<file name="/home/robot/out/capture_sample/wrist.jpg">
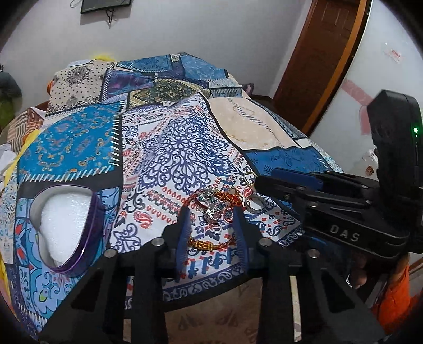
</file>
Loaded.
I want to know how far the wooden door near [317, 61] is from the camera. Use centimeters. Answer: Around 122.0cm
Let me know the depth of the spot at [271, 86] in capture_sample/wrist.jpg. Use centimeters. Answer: Around 195.1cm
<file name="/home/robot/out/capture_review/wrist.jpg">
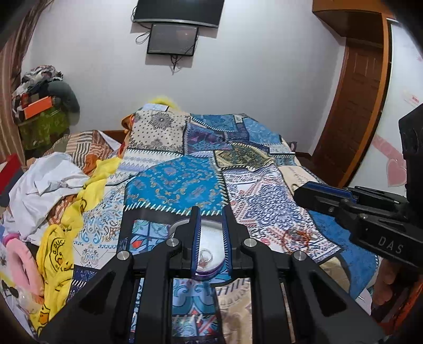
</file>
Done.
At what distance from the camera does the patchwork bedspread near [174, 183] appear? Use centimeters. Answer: Around 36.6cm
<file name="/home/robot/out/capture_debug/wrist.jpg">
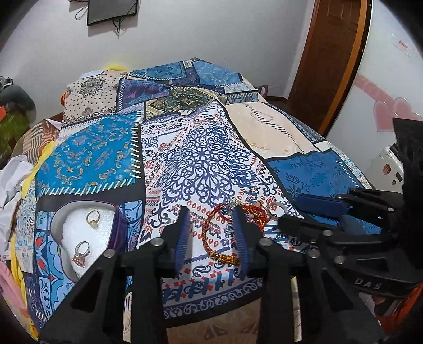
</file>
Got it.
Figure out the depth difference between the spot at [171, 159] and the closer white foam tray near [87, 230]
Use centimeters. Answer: Around 8.8cm
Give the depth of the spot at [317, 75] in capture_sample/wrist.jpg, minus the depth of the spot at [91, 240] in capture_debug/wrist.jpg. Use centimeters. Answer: 116.2cm
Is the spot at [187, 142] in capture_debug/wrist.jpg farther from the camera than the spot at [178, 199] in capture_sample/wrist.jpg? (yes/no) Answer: Yes
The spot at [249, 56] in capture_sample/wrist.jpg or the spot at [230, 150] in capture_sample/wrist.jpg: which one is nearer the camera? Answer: The spot at [230, 150] in capture_sample/wrist.jpg
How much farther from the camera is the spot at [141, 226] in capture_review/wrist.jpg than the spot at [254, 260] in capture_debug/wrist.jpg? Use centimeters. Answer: 17.9cm
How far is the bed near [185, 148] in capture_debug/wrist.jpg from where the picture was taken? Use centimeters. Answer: Around 20.8cm
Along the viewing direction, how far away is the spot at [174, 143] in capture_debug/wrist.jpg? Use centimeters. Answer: Around 24.0cm
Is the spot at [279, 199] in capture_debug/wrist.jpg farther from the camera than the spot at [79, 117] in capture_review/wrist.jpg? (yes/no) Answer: No
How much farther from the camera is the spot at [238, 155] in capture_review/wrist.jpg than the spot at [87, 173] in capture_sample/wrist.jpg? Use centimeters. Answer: 38.5cm
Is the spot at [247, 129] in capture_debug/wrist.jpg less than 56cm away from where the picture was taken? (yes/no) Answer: Yes
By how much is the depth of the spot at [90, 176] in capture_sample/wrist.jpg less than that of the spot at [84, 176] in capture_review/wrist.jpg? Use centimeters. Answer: 34.6cm
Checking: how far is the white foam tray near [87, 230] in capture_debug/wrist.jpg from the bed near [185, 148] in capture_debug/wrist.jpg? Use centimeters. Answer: Around 15.9cm
